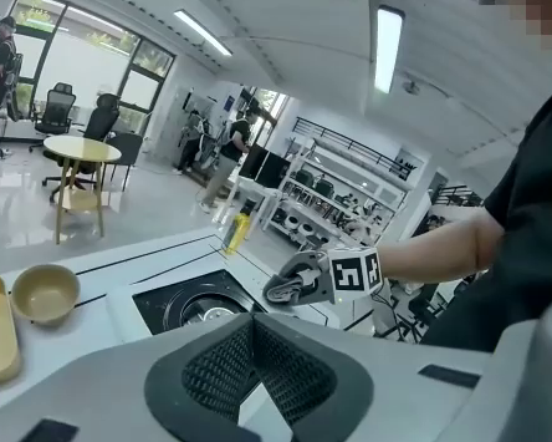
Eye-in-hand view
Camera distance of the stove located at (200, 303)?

11.8 inches

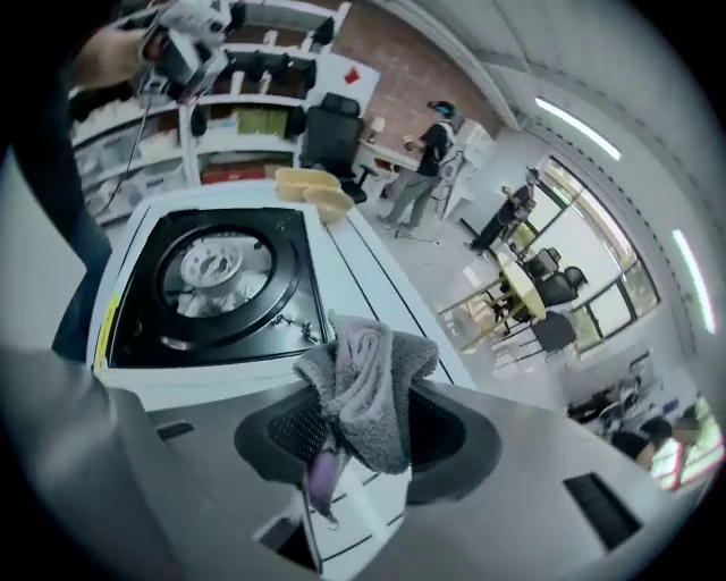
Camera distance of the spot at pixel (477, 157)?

101.6 inches

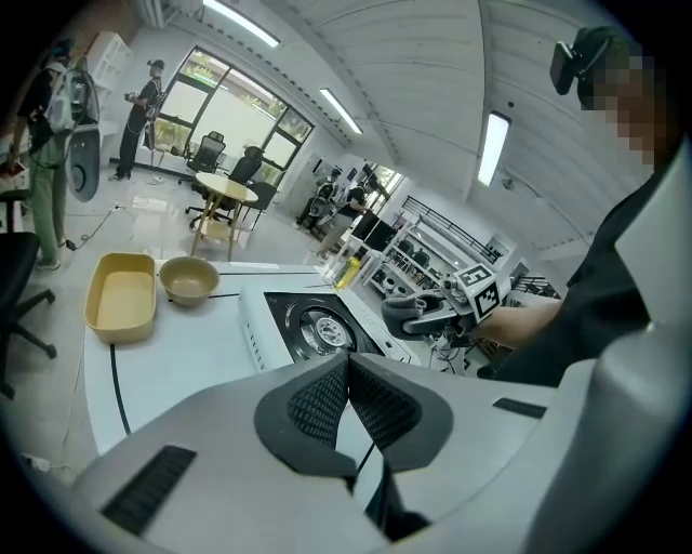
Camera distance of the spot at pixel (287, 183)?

159.7 inches

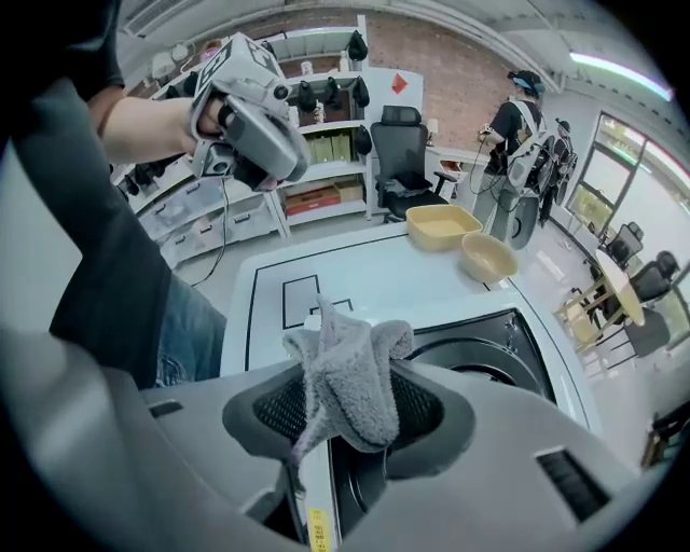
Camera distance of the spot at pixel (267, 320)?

10.2 inches

